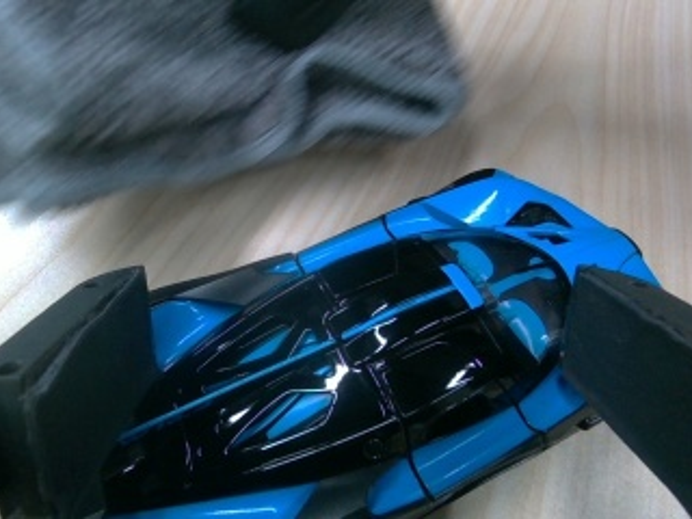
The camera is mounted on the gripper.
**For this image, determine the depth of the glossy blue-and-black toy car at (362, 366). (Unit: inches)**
From where the picture was taken, the glossy blue-and-black toy car at (362, 366) is about 3.6 in away.

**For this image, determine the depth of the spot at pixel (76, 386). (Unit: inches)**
From where the picture was taken, the spot at pixel (76, 386) is about 2.4 in away.

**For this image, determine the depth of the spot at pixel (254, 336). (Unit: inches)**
From where the picture was taken, the spot at pixel (254, 336) is about 3.7 in away.

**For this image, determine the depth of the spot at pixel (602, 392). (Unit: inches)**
From where the picture was taken, the spot at pixel (602, 392) is about 3.3 in away.

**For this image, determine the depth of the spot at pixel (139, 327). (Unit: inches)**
From where the picture was taken, the spot at pixel (139, 327) is about 3.1 in away.

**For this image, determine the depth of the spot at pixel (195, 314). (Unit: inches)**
From where the picture was taken, the spot at pixel (195, 314) is about 3.7 in away.

